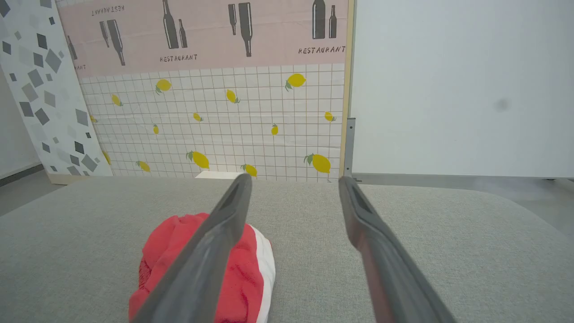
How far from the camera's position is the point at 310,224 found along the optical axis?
13.64 inches

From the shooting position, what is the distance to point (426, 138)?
100.4 centimetres

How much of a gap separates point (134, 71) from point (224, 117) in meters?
0.448

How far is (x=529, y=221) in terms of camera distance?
0.350m

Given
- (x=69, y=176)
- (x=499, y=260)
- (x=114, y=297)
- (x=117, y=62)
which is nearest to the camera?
(x=114, y=297)

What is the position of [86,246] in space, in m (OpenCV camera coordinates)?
(-0.298, 0.128, 0.318)

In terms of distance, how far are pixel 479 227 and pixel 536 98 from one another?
98.2 centimetres

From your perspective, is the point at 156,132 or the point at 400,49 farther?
the point at 156,132

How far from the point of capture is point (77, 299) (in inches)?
9.58

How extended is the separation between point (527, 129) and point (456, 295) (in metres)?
1.133

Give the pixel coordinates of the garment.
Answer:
(244, 273)

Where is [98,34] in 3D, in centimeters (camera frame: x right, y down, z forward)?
(-81.3, -54.2, 91.8)

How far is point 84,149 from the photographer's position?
119.0 cm

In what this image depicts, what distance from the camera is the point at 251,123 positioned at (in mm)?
971

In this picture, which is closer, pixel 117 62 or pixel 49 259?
pixel 49 259

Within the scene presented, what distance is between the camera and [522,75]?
849mm

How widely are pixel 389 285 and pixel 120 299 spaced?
30.7cm

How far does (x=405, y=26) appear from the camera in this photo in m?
0.861
